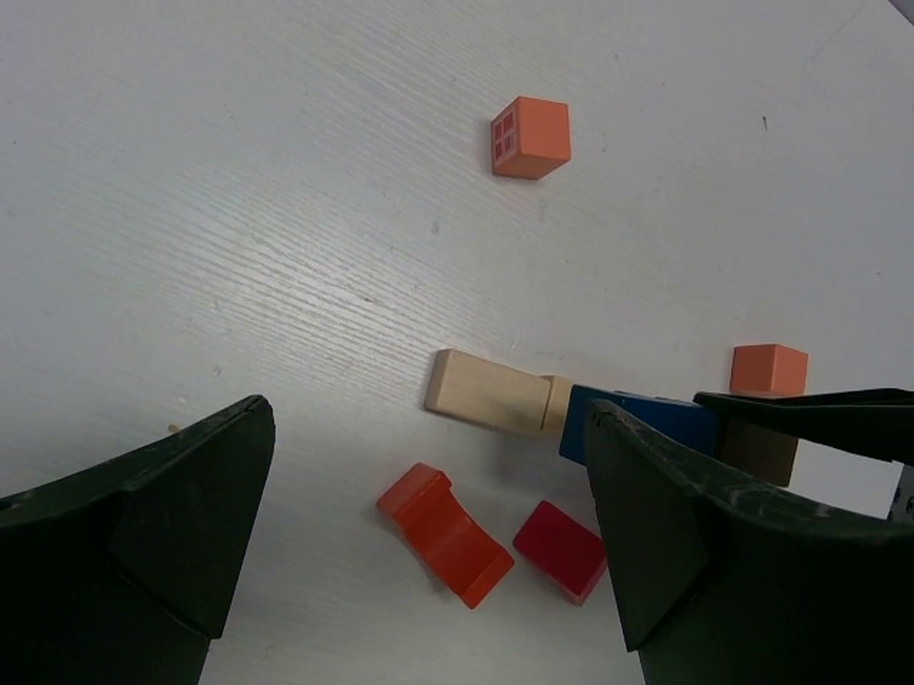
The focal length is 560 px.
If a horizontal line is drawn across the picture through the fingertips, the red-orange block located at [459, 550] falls below it.
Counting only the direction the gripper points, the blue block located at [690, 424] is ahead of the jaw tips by 3.9 cm.
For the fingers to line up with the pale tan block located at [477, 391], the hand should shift 2.0 cm right.
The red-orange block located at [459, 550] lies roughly 13.8 cm from the fingertips.
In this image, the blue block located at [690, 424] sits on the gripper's right.
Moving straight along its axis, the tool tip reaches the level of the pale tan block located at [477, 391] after 7.5 cm.
